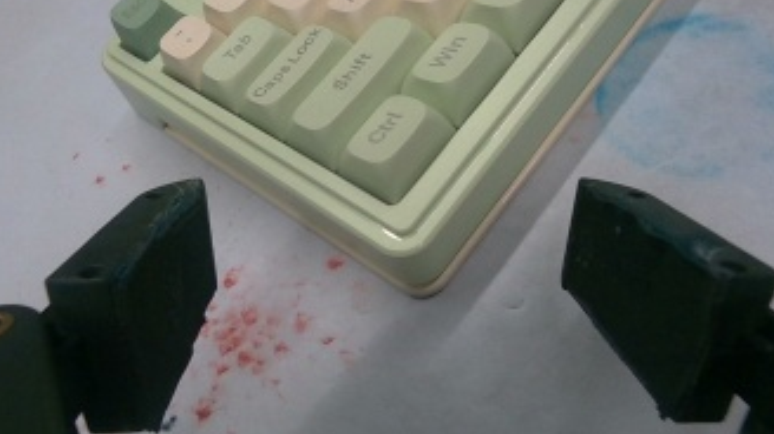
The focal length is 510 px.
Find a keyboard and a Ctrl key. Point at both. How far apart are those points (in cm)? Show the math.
Keyboard: at (376, 86), depth: about 11.9 cm
Ctrl key: at (399, 140), depth: about 10.8 cm
Gap in the image plane: about 1.6 cm
Depth gap = 11.9 - 10.8 = 1.1 cm
Total distance = sqrt(gap in the image plane^2 + depth gap^2) = sqrt(1.6^2 + 1.1^2) = 1.9 cm
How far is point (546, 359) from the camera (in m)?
0.11
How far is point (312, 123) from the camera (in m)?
0.12
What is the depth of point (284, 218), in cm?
14.8
